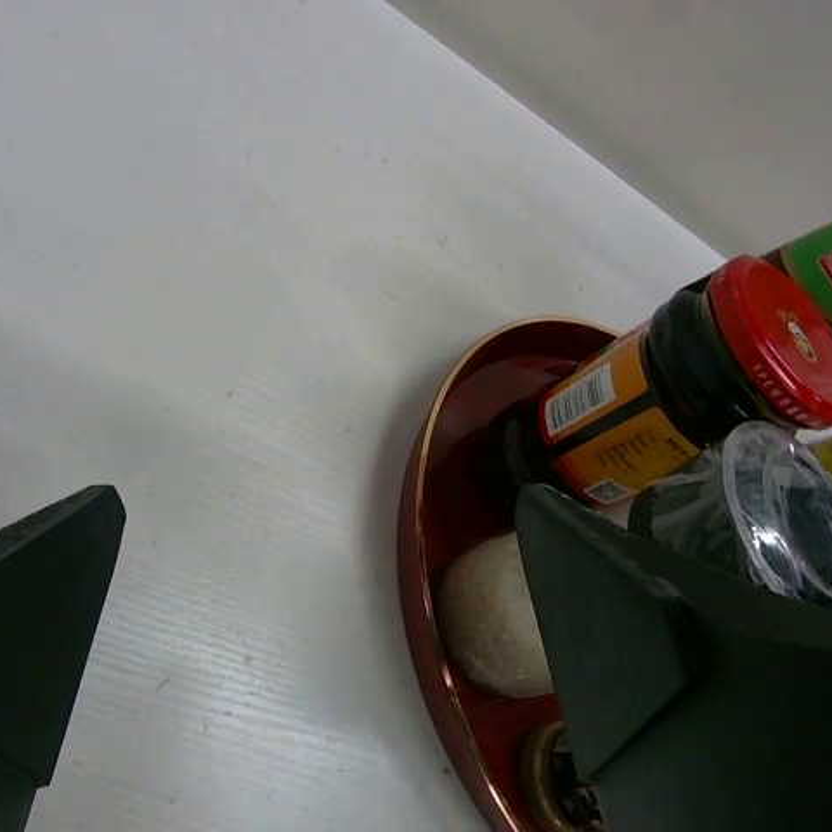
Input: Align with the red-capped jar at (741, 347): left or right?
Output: right
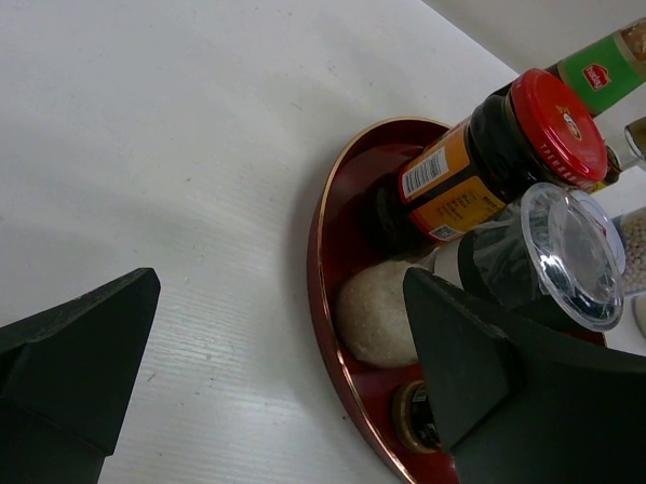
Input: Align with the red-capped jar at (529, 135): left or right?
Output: right
